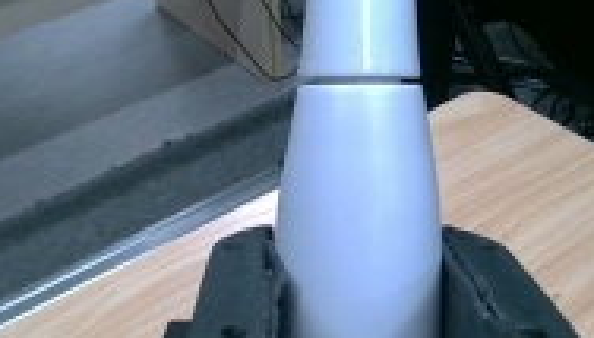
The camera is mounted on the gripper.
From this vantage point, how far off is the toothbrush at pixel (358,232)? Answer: around 9 centimetres
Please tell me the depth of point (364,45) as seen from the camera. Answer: around 9 centimetres
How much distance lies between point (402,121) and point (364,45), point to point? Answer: around 1 centimetre
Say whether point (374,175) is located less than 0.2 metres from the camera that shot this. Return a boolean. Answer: true
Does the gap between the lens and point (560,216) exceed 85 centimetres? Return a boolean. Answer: false
